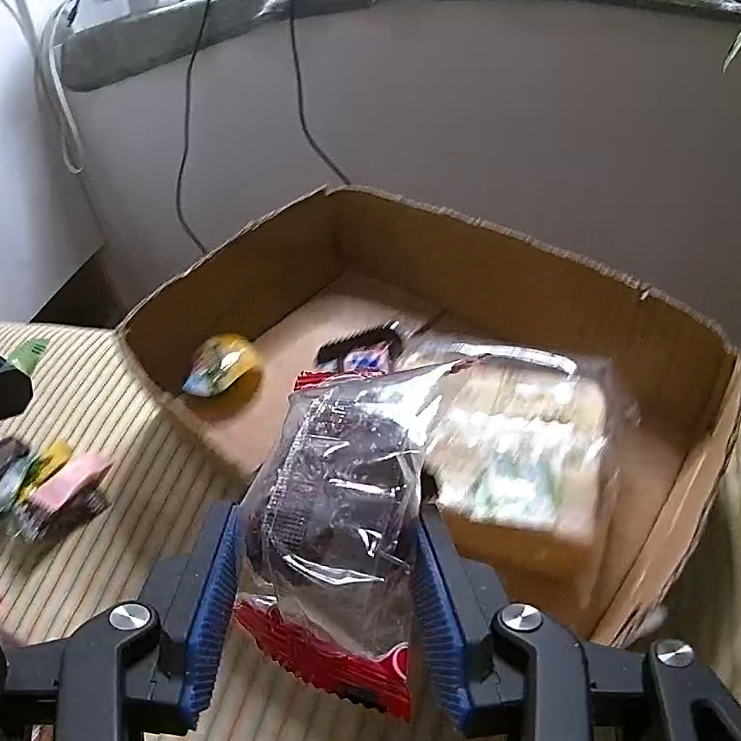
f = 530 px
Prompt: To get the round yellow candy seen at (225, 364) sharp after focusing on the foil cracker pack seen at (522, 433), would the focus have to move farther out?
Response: yes

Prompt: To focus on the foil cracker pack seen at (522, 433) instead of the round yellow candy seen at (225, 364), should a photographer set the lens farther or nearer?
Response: nearer

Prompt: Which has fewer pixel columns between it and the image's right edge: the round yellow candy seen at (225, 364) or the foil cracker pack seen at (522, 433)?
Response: the foil cracker pack

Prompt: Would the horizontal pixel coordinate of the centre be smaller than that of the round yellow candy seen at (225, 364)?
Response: no

